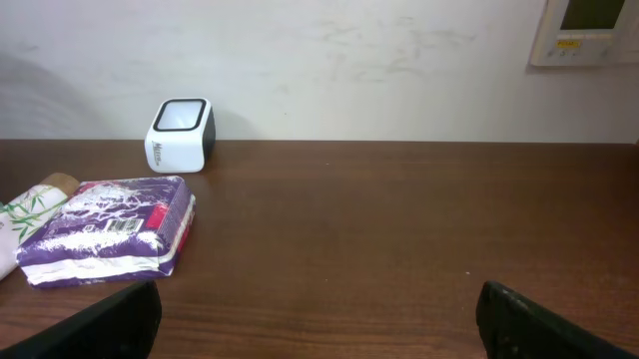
1. Work out how far the point at (x=147, y=335) is from the camera's viewpoint. Report lengths in cm.
9 cm.
2. How far does the camera sit from the point at (x=444, y=25)? Report lengths in cm.
52 cm.
3. Compare the point at (x=103, y=262) with the point at (x=224, y=241): which one is closer to the camera?
The point at (x=103, y=262).
4. I want to know how far the point at (x=392, y=169) is from the camera. Report lengths in cm.
52 cm.
5. Measure the straight-line distance from the point at (x=224, y=241) to the point at (x=355, y=262). Report lengths in cm.
15 cm.
6. please estimate depth for the point at (x=66, y=284)
Report lengths in cm.
31 cm.
7. Less than 66 cm between the lens and the point at (x=355, y=262)? (Y/N)
Y.
8. Distance from the point at (x=147, y=335) to the point at (x=444, y=25)? Report lengths in cm.
58 cm.
